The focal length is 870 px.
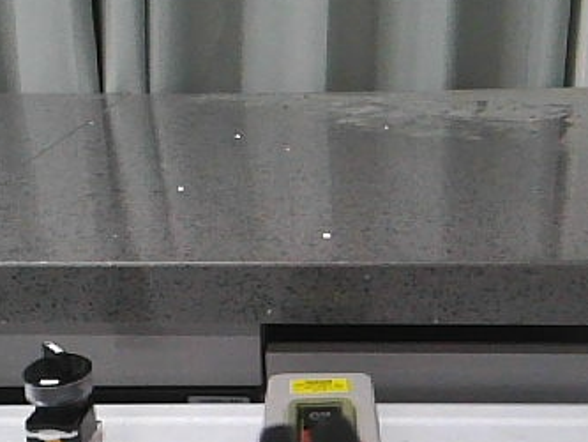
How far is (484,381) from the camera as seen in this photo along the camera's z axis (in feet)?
1.78

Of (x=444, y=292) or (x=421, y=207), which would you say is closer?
(x=444, y=292)

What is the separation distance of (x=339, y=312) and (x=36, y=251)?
0.625 ft

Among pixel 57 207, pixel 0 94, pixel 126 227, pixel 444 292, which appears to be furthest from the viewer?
pixel 0 94

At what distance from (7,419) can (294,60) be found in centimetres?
71.2

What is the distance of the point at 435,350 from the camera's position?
0.53 m

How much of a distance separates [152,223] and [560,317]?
0.27m

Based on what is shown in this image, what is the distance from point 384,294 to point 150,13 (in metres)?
0.69

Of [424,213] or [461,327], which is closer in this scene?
[461,327]

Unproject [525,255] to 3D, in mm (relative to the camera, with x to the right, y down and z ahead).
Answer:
(137, 20, 513)

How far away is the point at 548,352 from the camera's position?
20.87 inches

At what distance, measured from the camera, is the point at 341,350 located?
537 millimetres

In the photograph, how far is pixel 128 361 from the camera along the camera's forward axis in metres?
0.55

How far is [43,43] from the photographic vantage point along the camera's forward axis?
110.8 centimetres

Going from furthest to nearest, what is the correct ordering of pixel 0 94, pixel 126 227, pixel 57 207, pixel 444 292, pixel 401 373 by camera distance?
pixel 0 94 > pixel 57 207 > pixel 126 227 > pixel 401 373 > pixel 444 292

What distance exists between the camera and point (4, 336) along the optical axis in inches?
21.32

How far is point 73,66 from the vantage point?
1.11 meters

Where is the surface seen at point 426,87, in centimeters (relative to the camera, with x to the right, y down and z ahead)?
(17.3, -17.4, 114.0)

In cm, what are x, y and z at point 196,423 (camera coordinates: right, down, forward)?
(-5.9, 12.2, 52.3)

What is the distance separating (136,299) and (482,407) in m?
0.22

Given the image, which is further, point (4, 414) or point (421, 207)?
point (421, 207)

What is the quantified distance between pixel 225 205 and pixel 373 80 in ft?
1.96

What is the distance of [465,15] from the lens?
1.11 metres
